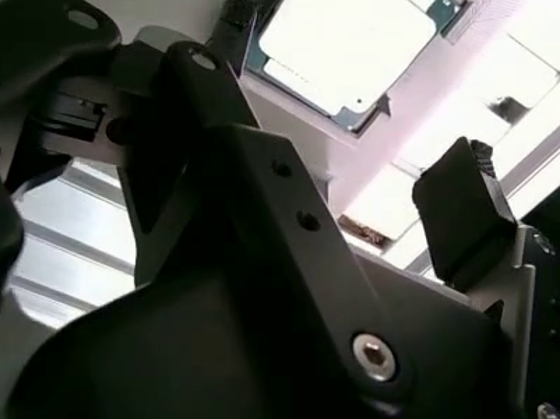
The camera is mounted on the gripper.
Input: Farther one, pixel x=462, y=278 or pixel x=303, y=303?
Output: Pixel x=462, y=278
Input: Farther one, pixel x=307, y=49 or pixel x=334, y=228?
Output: Pixel x=307, y=49
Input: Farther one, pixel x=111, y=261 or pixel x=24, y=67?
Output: Pixel x=111, y=261
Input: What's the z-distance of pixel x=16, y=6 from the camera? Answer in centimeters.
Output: 10.0 centimeters
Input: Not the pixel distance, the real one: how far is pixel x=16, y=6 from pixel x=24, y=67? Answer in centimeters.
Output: 2.0 centimeters
